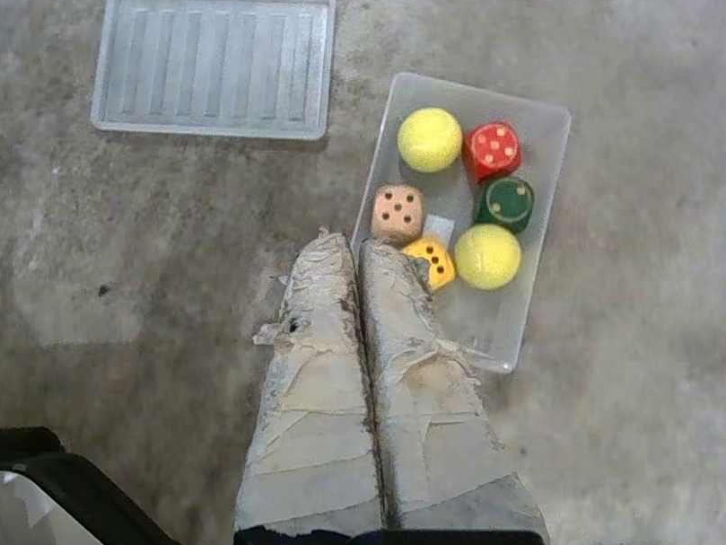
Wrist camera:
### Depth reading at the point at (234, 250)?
approx. 64.2 cm

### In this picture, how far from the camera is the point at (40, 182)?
approx. 64.7 cm

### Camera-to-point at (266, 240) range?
approx. 64.5 cm

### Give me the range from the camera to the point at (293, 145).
approx. 66.3 cm

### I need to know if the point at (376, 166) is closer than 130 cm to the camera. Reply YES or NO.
YES

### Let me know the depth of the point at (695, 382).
approx. 64.1 cm

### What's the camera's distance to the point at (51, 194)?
approx. 64.5 cm

